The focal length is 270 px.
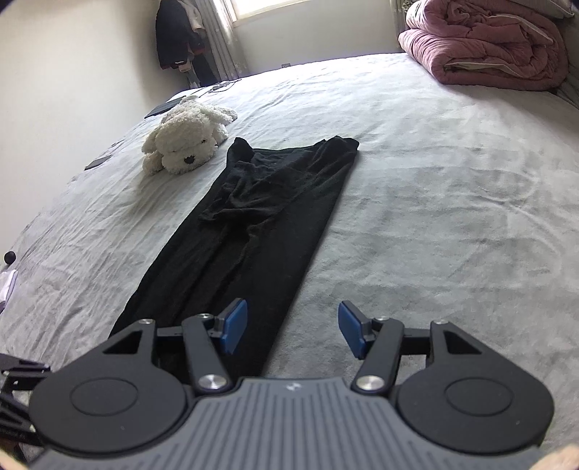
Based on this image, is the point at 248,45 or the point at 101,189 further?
the point at 248,45

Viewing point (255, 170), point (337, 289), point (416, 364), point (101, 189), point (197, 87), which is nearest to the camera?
point (416, 364)

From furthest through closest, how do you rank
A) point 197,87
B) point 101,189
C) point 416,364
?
1. point 197,87
2. point 101,189
3. point 416,364

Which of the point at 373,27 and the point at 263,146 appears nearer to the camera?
the point at 263,146

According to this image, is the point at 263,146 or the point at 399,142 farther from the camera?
the point at 263,146

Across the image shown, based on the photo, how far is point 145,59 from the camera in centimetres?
172.7

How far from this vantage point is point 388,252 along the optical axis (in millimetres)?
235

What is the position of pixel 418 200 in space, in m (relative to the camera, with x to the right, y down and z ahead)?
(0.141, -0.044, 0.271)

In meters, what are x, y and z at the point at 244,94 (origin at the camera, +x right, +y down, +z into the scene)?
(-0.179, -0.561, 0.920)

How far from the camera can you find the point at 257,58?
2.100 m

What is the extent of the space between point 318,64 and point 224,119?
2.808ft

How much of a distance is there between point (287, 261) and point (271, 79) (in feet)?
3.474

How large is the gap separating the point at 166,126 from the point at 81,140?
162.3cm

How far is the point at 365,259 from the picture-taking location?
236 millimetres

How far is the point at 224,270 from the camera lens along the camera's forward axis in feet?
0.875

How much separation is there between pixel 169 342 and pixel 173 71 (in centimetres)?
281.4

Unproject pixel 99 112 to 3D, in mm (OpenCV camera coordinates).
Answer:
(-1441, -957, 1474)

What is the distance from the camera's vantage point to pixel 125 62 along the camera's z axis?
1556 mm

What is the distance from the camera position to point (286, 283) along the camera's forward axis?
0.748ft

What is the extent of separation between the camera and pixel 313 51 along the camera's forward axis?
1938 mm

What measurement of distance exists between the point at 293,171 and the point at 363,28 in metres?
2.201

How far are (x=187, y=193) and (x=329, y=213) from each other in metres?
0.263

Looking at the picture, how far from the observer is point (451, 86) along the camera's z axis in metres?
0.541
